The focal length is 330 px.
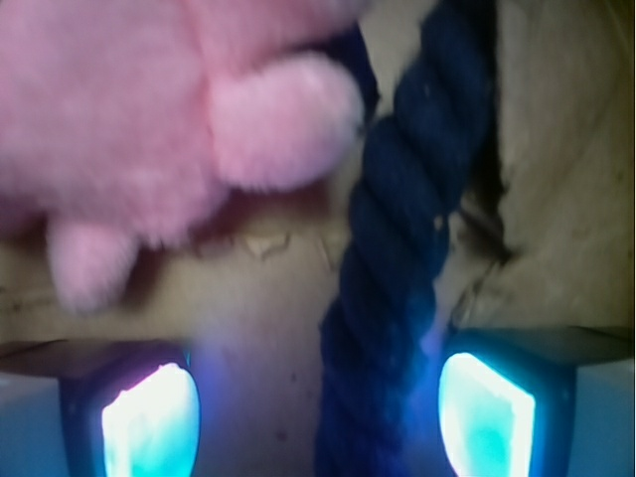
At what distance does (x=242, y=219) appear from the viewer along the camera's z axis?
0.062m

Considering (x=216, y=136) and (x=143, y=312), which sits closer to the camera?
(x=216, y=136)

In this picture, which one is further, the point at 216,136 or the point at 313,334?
the point at 313,334

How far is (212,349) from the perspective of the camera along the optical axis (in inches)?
2.42

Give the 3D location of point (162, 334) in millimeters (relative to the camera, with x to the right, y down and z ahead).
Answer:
(-26, 17, 61)

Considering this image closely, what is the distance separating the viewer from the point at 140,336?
61 mm

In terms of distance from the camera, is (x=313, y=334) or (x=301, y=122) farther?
(x=313, y=334)

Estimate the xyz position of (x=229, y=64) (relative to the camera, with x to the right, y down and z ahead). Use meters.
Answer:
(-0.009, -0.021, 0.037)

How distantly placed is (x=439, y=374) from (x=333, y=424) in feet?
0.087

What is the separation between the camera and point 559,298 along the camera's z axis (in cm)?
6.0

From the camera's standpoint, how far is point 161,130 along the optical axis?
0.039 m

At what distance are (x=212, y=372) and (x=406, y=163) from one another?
0.165 ft

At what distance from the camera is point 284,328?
62 millimetres

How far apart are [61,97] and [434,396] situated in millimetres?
79

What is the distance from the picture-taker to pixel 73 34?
0.106 feet

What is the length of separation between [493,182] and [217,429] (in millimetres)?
67

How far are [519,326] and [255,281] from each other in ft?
0.167

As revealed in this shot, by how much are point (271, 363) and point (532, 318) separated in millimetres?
50

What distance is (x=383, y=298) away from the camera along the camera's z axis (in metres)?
0.050

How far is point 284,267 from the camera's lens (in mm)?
62

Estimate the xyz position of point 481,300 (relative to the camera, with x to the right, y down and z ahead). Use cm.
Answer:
(3.4, 1.1, 6.0)
